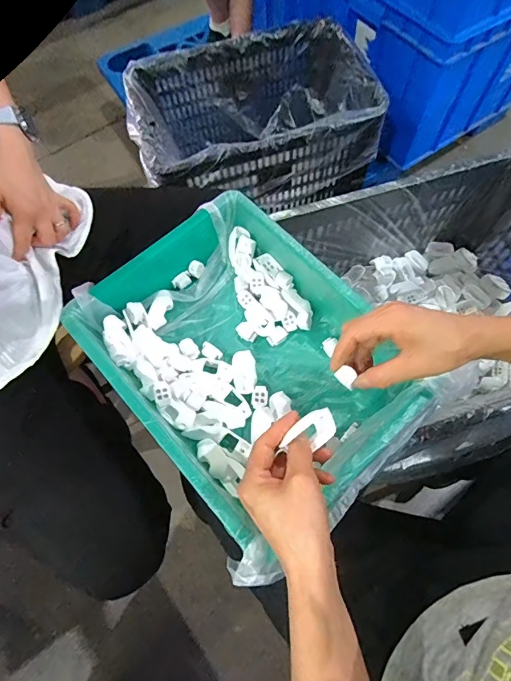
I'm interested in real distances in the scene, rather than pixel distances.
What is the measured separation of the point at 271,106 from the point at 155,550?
3.706 feet

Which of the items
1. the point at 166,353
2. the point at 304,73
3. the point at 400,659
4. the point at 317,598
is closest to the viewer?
the point at 317,598

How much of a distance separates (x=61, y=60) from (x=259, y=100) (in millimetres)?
969

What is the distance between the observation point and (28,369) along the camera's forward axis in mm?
507

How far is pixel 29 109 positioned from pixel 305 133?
4.232 feet

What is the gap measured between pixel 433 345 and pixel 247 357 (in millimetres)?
227

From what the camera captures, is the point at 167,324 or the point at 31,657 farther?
the point at 31,657

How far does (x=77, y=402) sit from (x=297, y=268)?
13.34 inches

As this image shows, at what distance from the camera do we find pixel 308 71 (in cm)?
108.6

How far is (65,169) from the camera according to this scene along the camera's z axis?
1.52 m

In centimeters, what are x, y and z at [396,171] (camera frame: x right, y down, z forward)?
(43.8, -52.5, 126.5)

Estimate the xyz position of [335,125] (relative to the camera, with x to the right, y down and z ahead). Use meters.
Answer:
(0.172, -0.460, 0.874)

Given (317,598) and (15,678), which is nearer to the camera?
(317,598)

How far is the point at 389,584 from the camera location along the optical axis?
39.3 cm

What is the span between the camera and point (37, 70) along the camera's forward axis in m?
1.54

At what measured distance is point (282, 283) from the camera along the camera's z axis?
0.52 meters

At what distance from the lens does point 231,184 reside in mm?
943

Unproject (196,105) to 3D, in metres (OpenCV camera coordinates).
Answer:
(-0.158, -0.628, 1.089)

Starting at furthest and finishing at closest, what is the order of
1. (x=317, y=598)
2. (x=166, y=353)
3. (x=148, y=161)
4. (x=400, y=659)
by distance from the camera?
(x=148, y=161) → (x=166, y=353) → (x=400, y=659) → (x=317, y=598)

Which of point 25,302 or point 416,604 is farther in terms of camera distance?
point 25,302

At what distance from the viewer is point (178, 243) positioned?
0.52 m

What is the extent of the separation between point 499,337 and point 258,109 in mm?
1057

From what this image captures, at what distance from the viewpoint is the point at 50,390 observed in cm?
51.6
